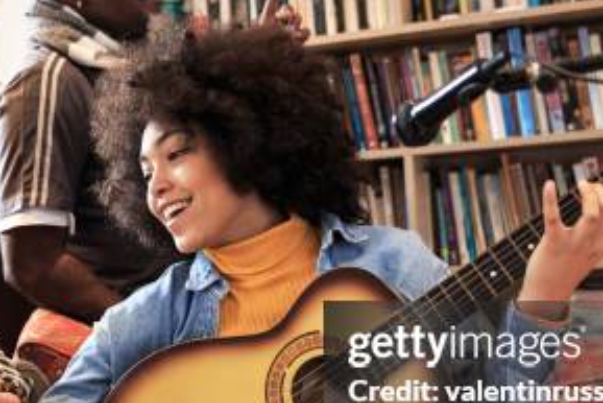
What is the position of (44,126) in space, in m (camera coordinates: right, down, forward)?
(-0.42, -0.12, 1.96)

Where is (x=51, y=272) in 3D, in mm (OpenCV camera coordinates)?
(-407, 115, 1937)

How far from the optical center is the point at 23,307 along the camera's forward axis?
2400 mm

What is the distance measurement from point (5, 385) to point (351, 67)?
2.06m

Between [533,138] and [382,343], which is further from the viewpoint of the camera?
[533,138]

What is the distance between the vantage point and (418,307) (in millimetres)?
1323

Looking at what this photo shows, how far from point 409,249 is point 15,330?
1.19m

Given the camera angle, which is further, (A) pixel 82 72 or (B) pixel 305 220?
(A) pixel 82 72

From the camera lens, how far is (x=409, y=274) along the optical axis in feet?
4.66

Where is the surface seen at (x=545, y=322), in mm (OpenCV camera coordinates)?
(248, 124, 1249)

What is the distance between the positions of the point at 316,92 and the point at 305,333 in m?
0.38

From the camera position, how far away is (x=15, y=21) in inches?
152

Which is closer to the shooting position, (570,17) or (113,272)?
(113,272)

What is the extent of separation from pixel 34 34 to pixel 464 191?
1.54 m

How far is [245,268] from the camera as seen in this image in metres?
1.49

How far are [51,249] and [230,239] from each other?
0.53 m

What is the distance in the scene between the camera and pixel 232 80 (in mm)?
1544

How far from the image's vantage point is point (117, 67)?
168cm

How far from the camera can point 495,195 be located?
330 centimetres

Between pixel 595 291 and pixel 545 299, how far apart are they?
76.5 inches

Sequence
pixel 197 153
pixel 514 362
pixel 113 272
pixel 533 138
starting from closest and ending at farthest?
1. pixel 514 362
2. pixel 197 153
3. pixel 113 272
4. pixel 533 138

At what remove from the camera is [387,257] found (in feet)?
4.71

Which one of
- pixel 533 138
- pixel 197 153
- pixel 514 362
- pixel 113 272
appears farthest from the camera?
pixel 533 138
